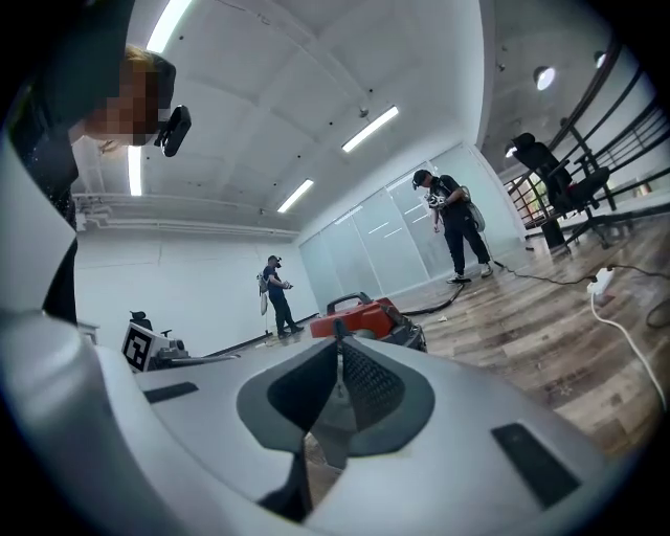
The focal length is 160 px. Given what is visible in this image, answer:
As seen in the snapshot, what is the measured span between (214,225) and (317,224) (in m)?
2.895

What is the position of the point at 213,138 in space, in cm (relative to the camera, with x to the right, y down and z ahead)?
(-241.5, -248.2, 212.6)

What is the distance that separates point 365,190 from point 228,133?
11.044 feet

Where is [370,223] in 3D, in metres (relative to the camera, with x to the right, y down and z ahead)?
(0.851, -1.048, 3.865)

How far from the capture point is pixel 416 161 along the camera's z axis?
302.5 centimetres

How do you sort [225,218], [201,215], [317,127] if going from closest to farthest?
[317,127] < [201,215] < [225,218]

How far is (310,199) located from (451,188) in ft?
13.819

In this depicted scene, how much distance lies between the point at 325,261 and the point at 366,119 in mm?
3918

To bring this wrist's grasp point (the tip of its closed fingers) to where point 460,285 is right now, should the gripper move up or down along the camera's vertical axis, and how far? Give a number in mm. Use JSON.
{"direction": "down", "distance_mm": 219}

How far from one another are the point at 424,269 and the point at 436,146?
111.47 inches

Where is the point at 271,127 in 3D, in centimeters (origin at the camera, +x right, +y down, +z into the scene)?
(-130.8, -279.7, 247.3)

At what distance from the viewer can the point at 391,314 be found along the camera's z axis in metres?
0.392

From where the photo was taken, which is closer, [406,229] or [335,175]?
[406,229]

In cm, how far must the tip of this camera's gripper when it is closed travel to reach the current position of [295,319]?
479.8

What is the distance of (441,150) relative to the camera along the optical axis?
104.74 inches

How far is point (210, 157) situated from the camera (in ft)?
8.122

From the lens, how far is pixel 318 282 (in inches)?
197.08

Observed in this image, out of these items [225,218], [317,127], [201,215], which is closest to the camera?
[317,127]

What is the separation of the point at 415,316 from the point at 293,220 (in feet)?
16.782

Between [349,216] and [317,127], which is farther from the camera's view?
[349,216]

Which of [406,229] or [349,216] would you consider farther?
[349,216]

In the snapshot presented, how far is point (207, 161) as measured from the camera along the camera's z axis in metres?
2.523

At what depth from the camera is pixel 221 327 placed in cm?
299.2

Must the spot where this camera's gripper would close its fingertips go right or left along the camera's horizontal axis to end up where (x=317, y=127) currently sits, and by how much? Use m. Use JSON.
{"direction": "left", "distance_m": 0.400}

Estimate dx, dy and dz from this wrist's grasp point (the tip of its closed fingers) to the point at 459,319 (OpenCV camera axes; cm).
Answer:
(91.1, 35.1, 85.5)

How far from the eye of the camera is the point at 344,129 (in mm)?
3028

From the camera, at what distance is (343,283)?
443.7 centimetres
